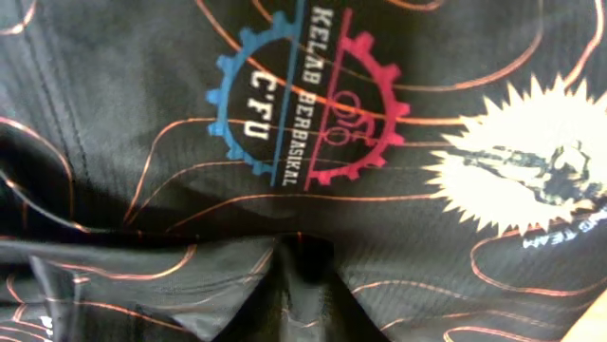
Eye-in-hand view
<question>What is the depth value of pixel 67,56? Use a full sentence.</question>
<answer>Pixel 67,56 appears at a camera distance of 7.2 centimetres.</answer>
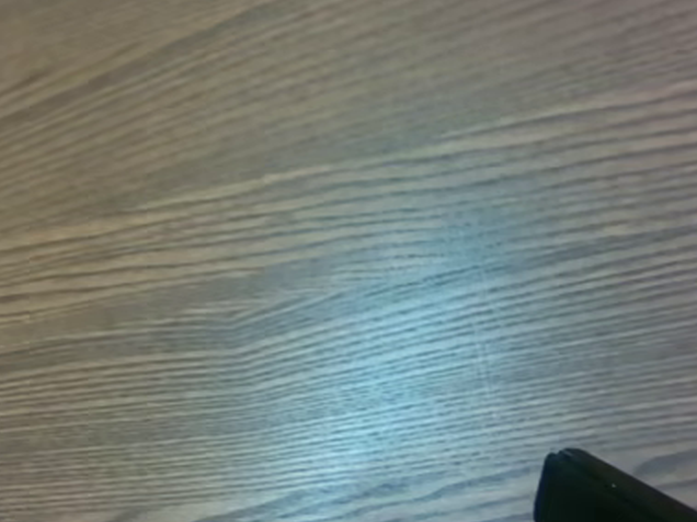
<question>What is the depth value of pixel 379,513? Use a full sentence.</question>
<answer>Pixel 379,513 appears at a camera distance of 26.5 centimetres.</answer>
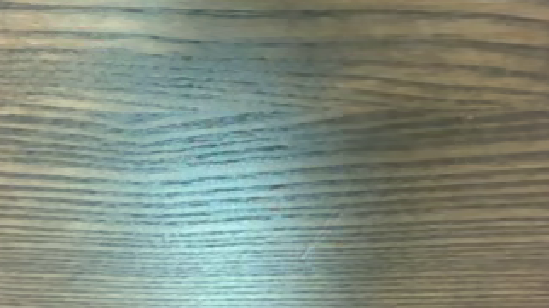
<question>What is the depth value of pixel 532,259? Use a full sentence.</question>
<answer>Pixel 532,259 appears at a camera distance of 17.8 centimetres.</answer>
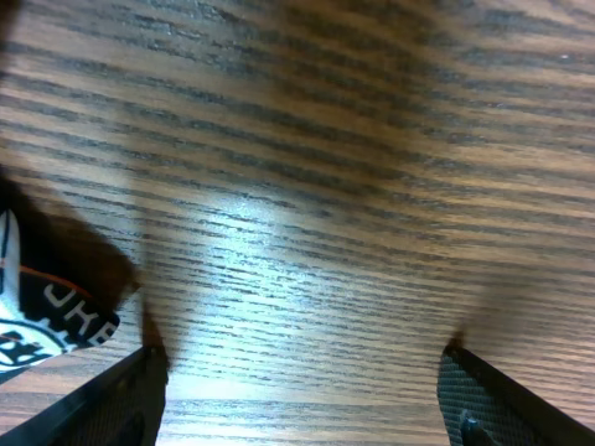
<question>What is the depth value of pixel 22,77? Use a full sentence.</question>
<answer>Pixel 22,77 appears at a camera distance of 6.1 centimetres.</answer>
